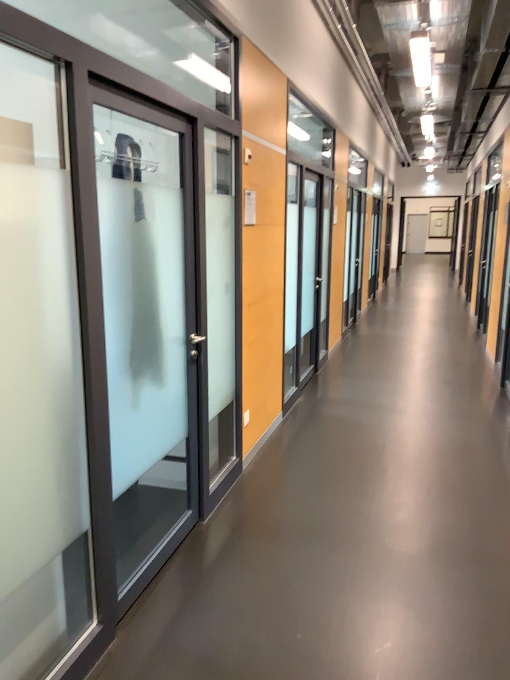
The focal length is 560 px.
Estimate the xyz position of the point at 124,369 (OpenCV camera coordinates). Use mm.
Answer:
(-519, 148, 2268)

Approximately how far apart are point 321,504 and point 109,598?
142 cm

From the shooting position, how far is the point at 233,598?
242cm

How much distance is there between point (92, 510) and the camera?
202 centimetres

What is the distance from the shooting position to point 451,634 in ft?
7.18

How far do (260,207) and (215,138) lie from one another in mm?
668

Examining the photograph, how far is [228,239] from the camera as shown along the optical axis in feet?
10.9

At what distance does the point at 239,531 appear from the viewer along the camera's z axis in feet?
9.73

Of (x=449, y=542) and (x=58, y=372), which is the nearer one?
(x=58, y=372)

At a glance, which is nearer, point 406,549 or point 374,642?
point 374,642

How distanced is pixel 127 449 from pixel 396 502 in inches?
67.5

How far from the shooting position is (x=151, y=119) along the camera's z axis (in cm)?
227

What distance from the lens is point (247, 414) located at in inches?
151

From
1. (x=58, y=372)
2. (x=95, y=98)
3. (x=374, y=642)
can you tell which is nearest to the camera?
(x=58, y=372)

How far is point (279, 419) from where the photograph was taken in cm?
442

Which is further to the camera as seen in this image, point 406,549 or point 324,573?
point 406,549

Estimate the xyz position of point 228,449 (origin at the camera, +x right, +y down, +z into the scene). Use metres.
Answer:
(-0.16, 0.74, 3.61)

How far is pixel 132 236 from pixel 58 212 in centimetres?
58

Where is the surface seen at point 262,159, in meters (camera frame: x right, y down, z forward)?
(0.06, -1.14, 3.73)

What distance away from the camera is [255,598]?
2420 mm

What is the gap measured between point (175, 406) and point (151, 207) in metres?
0.96

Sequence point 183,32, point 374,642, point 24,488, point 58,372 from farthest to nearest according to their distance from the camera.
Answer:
point 183,32, point 374,642, point 58,372, point 24,488

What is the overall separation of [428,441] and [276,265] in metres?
1.67
